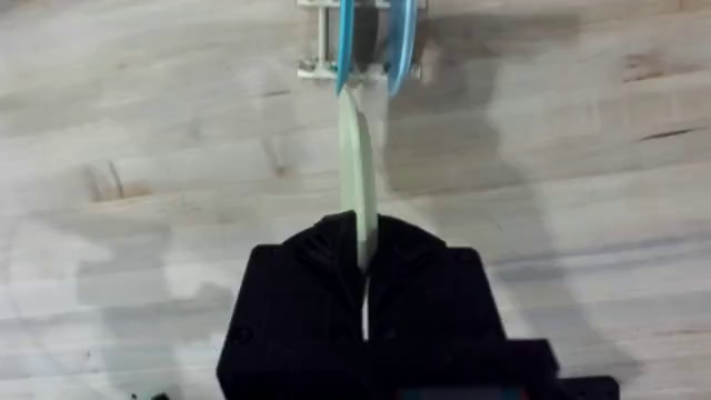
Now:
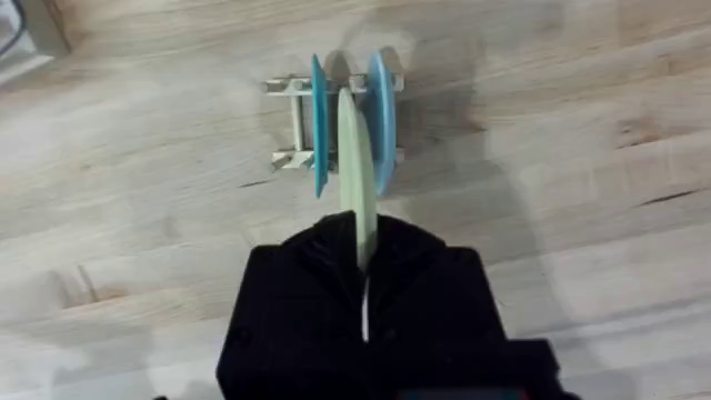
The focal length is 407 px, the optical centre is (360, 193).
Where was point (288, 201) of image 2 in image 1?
[308, 112]
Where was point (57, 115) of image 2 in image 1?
[101, 14]
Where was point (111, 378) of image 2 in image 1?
[130, 272]
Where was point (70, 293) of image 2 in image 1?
[100, 188]
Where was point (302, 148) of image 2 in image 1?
[325, 58]
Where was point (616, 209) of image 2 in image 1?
[616, 142]
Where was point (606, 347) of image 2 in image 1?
[594, 277]
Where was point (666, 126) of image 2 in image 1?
[671, 63]
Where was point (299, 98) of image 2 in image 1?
[326, 10]
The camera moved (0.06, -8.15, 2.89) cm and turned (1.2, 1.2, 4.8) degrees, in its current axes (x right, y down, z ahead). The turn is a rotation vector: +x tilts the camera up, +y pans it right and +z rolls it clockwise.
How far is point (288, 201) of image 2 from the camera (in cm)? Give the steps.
Same point in image 1: (308, 112)
Lens distortion: small
Without the rotation = (308, 112) rotated by (-1.2, -1.2, -4.8) degrees = (293, 126)
Parallax in y = 126 - 201 = -75 px
Pixels from centre = 126 - 193 = -67 px
Depth = (focal length * move down - pixels from centre * move ahead) / parallax = (407 * (-8.15) - (-67) * 2.89) / (-75) = (-3317.05 - (-193.63)) / (-75) = -3123.42 / (-75) = 41.6 cm
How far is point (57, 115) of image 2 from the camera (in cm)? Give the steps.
Same point in image 1: (101, 14)
Lens distortion: small
Without the rotation = (101, 14) rotated by (-1.2, -1.2, -4.8) degrees = (77, 44)
Parallax in y = 44 - 115 = -71 px
Pixels from centre = 44 - 193 = -149 px
Depth = (focal length * move down - pixels from centre * move ahead) / parallax = (407 * (-8.15) - (-149) * 2.89) / (-71) = (-3317.05 - (-430.61)) / (-71) = -2886.44 / (-71) = 40.7 cm
